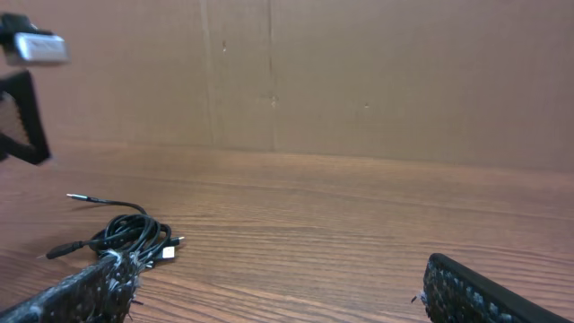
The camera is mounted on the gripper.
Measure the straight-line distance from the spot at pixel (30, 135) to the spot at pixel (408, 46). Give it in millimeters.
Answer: Around 552 mm.
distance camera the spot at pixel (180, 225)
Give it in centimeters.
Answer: The camera is 42.0 cm from the spot at pixel (180, 225).
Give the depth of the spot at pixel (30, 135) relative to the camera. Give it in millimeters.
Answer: 248 mm, roughly.
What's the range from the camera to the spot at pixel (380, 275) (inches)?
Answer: That's 12.9 in.
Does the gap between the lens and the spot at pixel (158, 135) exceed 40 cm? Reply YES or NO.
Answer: YES
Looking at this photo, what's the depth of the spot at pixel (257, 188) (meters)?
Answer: The spot at pixel (257, 188) sits about 0.511 m away.
